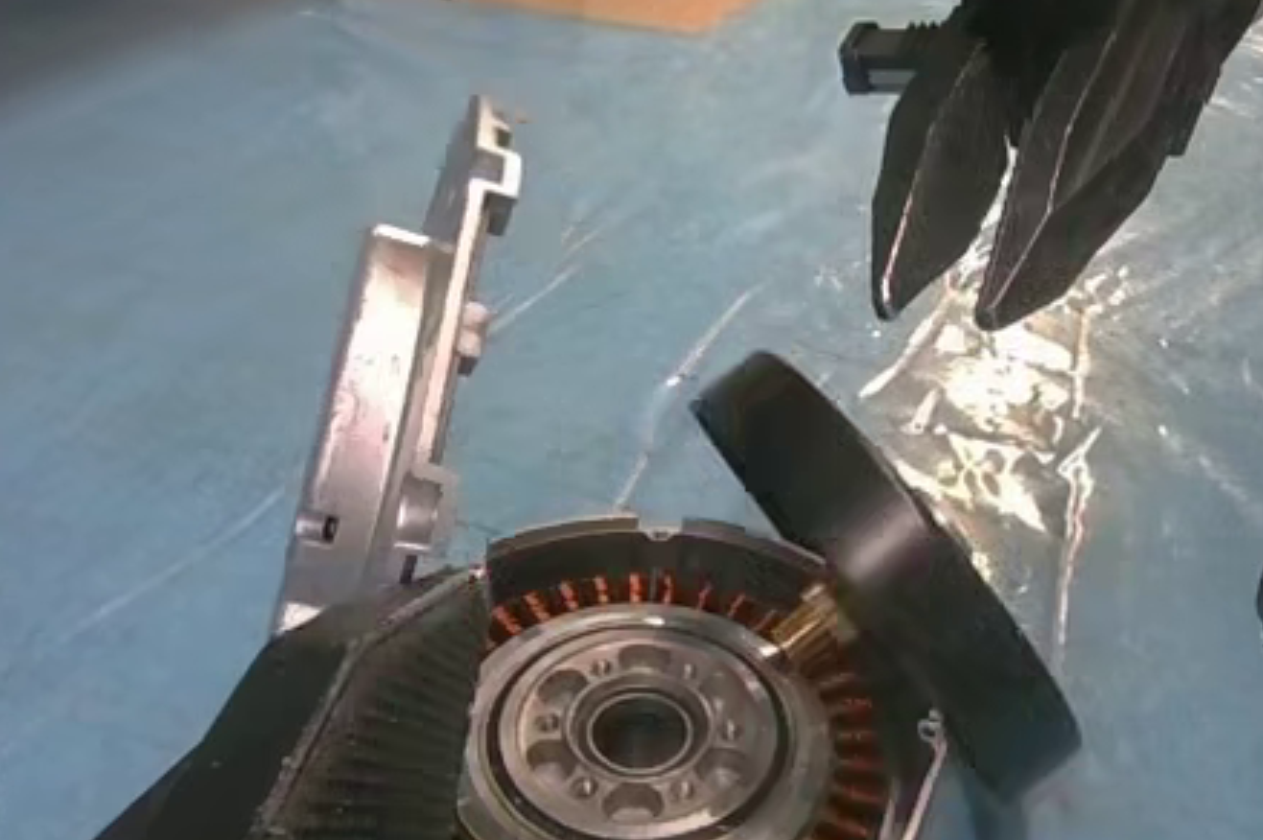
Question: Measure longest side of the lid located at (832, 493). (in m) Tell me briefly.
Answer: The length of the lid located at (832, 493) is about 0.08 metres.

Question: How much jaw opening does the lid located at (832, 493) require, in m? Tell me briefly.
Answer: To fit around the lid located at (832, 493), the fingers should spread 0.02 metres.

Question: Give me the range from the camera to the lid located at (832, 493). (in m) Tell me briefly.
Answer: Looking through the camera, the lid located at (832, 493) is about 0.18 metres away.

